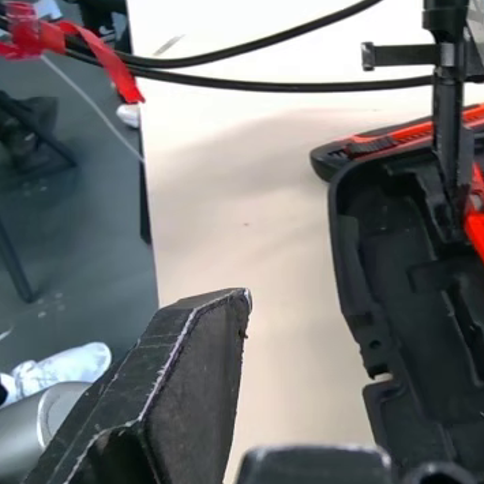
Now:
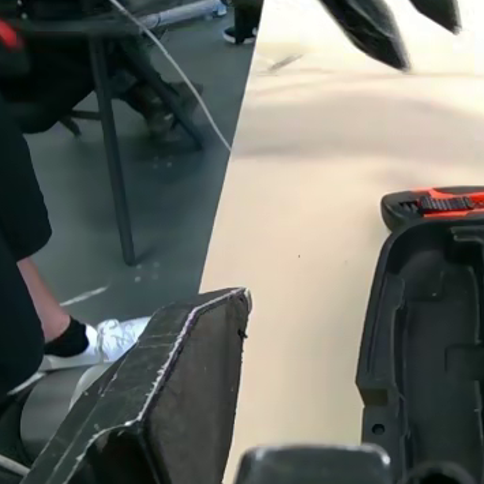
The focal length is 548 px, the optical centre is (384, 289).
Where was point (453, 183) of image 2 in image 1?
[371, 127]
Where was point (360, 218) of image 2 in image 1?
[294, 176]
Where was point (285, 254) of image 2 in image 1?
[230, 224]
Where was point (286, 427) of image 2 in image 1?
[284, 374]
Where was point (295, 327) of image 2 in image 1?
[262, 287]
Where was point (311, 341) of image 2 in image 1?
[282, 295]
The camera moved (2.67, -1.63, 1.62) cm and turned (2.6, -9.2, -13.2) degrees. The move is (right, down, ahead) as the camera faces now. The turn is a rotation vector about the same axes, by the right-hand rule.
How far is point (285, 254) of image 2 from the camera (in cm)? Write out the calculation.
Same point in image 1: (230, 224)
Lens distortion: small
Corrected for the turn = (230, 224) rotated by (-2.6, 9.2, 13.2) degrees = (337, 228)
Shift in x = 337 - 285 = 52 px
Pixels from centre = 337 - 384 = -47 px
Depth = (focal length · move right - pixels from centre · move ahead) / shift = (548 · 2.67 - (-47) · 1.62) / 52 = (1463.16 - (-76.14)) / 52 = 1539.3 / 52 = 29.6 cm
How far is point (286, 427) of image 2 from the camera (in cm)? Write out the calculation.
Same point in image 1: (284, 374)
Lens distortion: small
Corrected for the turn = (284, 374) rotated by (-2.6, 9.2, 13.2) degrees = (353, 383)
Shift in x = 353 - 286 = 67 px
Pixels from centre = 353 - 384 = -31 px
Depth = (focal length · move right - pixels from centre · move ahead) / shift = (548 · 2.67 - (-31) · 1.62) / 67 = (1463.16 - (-50.22)) / 67 = 1513.38 / 67 = 22.6 cm
